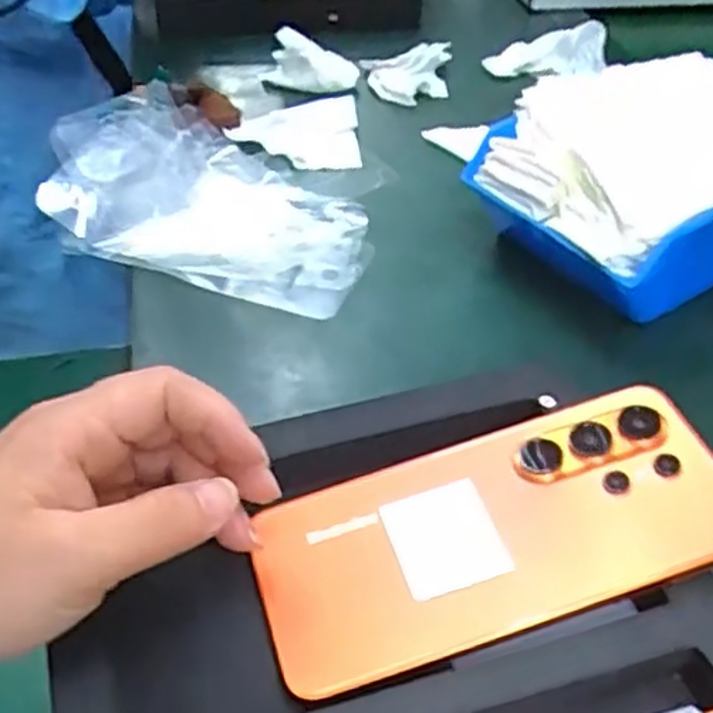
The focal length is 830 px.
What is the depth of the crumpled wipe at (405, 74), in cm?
60.6
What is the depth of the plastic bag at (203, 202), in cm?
47.5
